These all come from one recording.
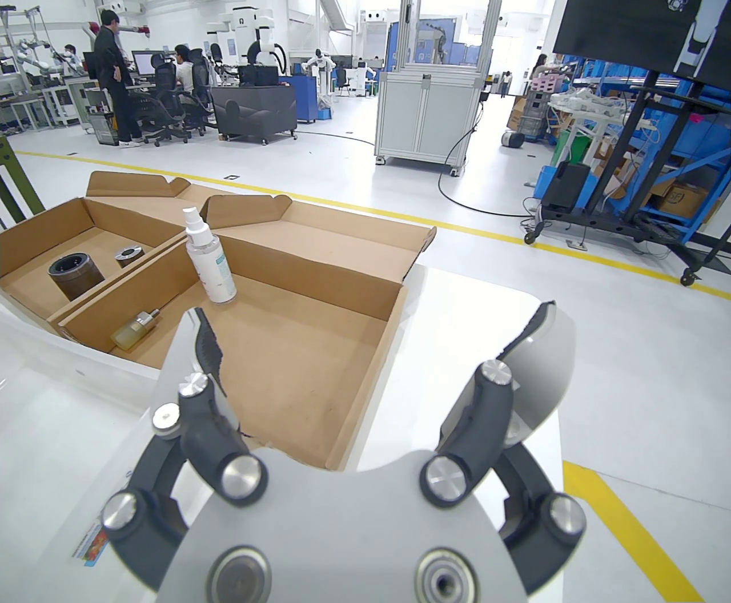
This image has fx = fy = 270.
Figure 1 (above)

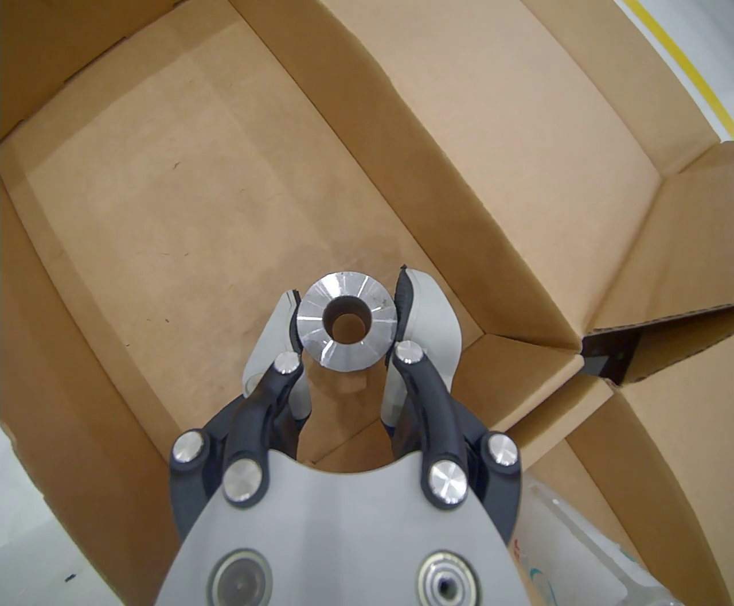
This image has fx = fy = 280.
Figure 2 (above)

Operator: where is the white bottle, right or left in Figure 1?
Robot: left
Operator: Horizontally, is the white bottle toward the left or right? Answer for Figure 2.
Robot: right
